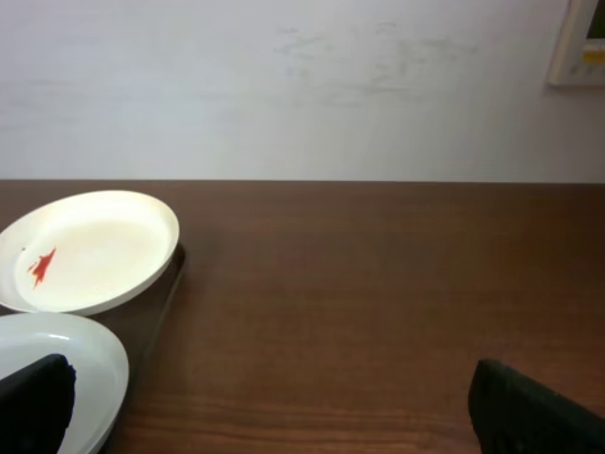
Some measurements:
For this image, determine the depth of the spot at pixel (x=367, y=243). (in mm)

479 millimeters

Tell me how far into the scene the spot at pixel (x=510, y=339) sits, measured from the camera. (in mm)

351 millimeters

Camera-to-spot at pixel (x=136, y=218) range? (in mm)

459 millimeters

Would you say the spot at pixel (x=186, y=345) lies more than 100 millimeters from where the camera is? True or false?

True

